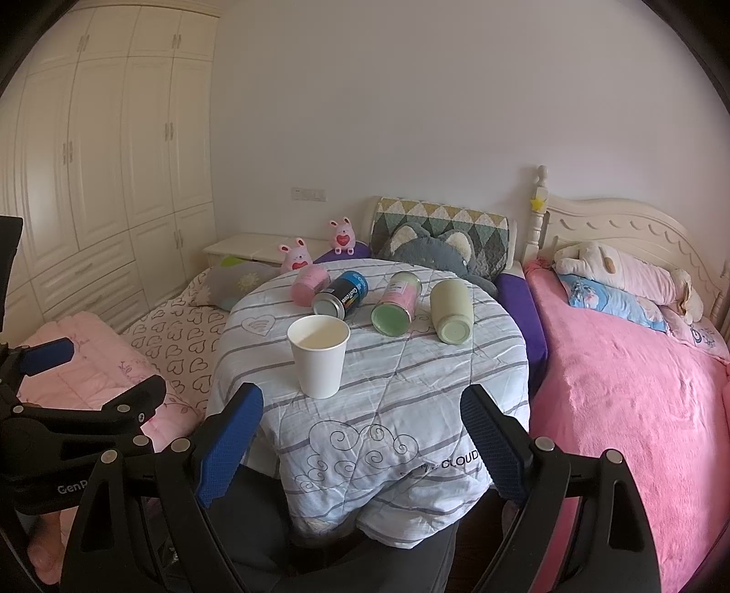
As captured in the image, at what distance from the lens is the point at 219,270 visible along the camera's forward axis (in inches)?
55.96

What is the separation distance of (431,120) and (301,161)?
83.0 centimetres

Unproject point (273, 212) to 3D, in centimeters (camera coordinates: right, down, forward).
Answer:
(-59.5, -69.6, 181.3)

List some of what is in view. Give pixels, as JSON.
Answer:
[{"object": "long plush toy", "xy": [625, 269]}]

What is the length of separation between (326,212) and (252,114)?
3.104ft

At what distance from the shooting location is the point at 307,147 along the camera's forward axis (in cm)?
149.9

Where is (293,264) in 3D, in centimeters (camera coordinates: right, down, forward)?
(-22.5, -16.4, 93.4)

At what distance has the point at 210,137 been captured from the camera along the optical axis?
1.699m

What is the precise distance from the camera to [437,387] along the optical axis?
1.187 ft

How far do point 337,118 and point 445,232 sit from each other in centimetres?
93.5

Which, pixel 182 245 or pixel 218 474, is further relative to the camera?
pixel 182 245

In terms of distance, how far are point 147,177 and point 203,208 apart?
23.79 inches

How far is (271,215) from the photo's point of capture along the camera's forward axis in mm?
1833

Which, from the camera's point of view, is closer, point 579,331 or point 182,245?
point 579,331

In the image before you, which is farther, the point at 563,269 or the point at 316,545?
the point at 563,269

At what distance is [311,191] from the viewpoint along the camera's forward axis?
5.355ft

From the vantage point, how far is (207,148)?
5.655 feet

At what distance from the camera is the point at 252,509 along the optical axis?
1.173ft
